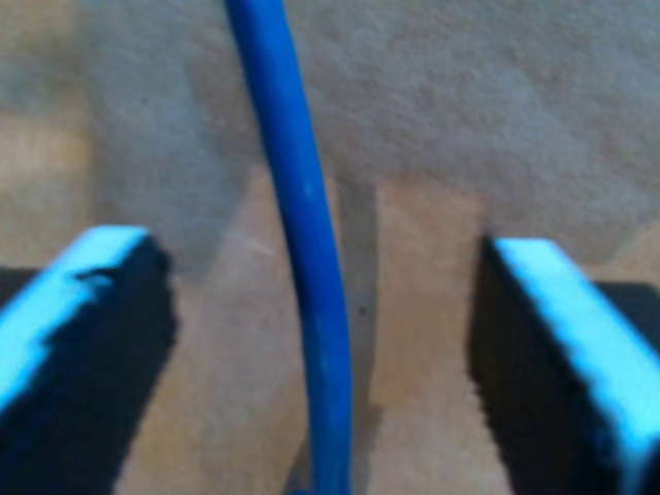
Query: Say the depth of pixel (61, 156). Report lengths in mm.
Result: 185 mm.
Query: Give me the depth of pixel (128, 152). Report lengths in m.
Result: 0.183 m.
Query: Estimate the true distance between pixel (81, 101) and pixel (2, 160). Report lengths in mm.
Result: 32 mm.
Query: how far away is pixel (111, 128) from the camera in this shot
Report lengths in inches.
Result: 7.1 in.
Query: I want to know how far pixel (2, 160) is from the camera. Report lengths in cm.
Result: 18.6 cm.
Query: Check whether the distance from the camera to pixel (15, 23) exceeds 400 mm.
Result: Nope.
